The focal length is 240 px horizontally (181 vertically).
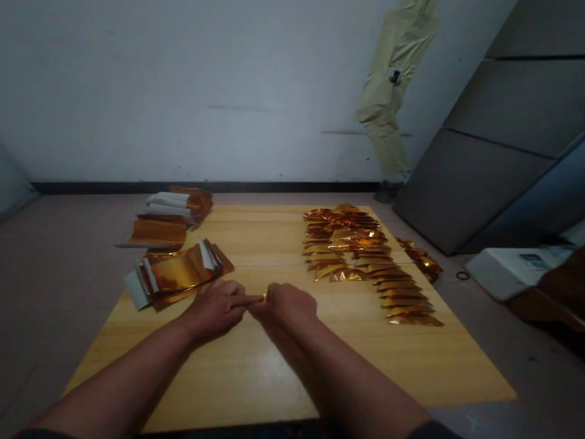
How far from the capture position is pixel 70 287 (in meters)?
1.14

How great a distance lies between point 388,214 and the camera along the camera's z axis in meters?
1.62

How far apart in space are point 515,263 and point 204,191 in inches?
53.14

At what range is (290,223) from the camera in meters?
0.65

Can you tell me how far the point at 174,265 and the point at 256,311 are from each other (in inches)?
7.87

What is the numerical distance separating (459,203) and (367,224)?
0.84 metres

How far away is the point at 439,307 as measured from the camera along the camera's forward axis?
44.7 centimetres

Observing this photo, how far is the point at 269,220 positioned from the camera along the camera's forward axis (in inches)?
25.82

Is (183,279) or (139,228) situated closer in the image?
(183,279)

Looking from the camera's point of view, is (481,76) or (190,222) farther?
(481,76)

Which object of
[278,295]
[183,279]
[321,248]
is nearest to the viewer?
[278,295]

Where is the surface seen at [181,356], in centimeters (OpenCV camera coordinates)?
(-15.1, 24.7, 31.8)

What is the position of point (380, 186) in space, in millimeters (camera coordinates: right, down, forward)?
(640, -323, 1767)

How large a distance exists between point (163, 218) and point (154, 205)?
0.150 ft

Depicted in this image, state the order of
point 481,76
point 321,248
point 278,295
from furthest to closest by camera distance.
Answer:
point 481,76 → point 321,248 → point 278,295

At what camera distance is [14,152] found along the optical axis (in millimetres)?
1493

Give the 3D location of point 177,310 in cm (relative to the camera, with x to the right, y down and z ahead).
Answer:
(-20.1, 21.0, 40.6)

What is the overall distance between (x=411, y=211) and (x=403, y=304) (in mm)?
1201

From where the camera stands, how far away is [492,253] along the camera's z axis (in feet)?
3.79

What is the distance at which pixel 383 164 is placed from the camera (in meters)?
1.82

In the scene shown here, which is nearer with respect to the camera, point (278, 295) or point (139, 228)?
point (278, 295)

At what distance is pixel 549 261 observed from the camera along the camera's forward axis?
42.97 inches

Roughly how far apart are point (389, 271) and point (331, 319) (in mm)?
198
